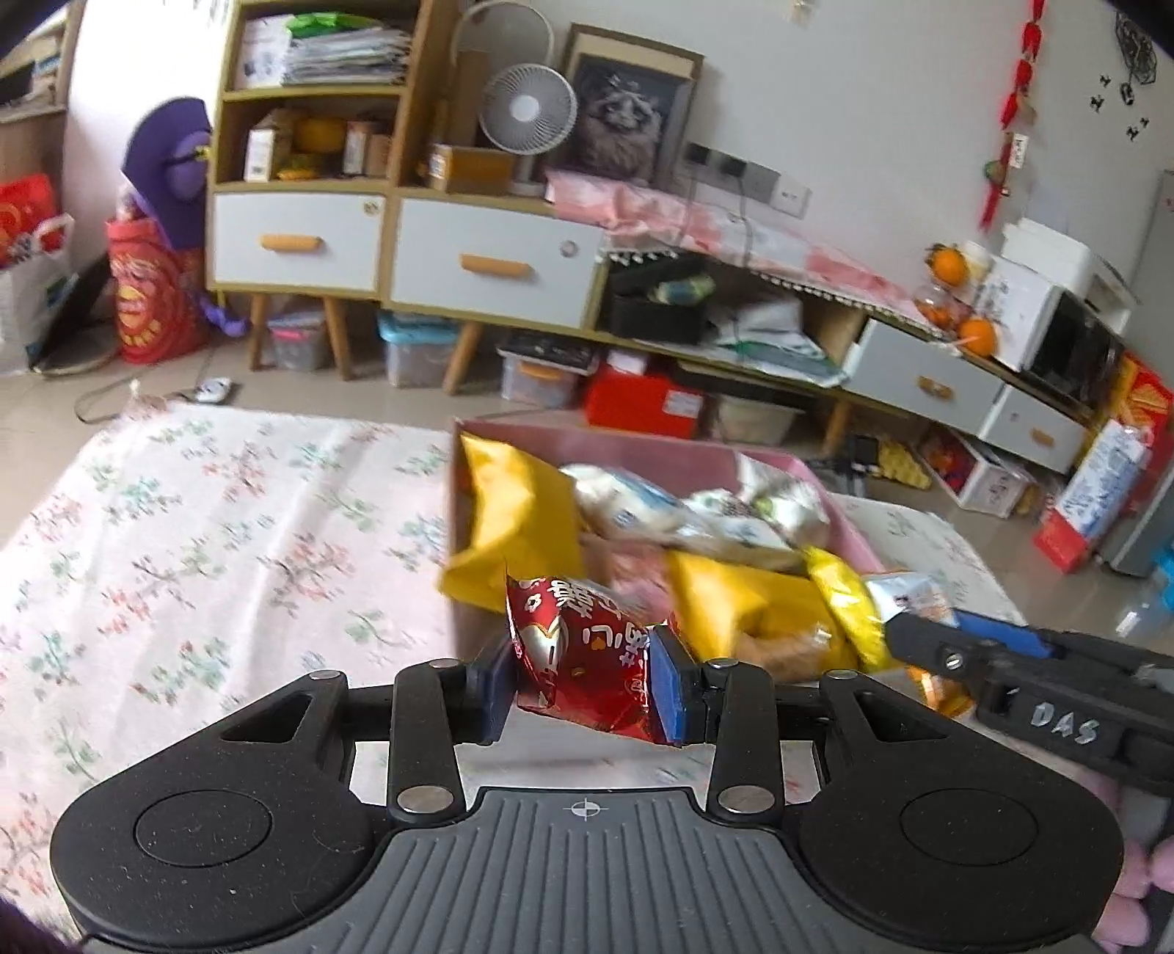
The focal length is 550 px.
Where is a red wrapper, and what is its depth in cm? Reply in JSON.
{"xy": [580, 654], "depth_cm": 13.2}
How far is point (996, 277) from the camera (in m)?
1.07
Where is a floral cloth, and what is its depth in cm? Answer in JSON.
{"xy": [205, 558], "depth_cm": 25.0}
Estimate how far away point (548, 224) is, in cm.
85.8
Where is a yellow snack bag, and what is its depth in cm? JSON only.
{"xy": [845, 594], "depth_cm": 27.3}
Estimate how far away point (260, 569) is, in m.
0.26
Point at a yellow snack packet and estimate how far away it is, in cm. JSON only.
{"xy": [727, 604], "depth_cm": 25.1}
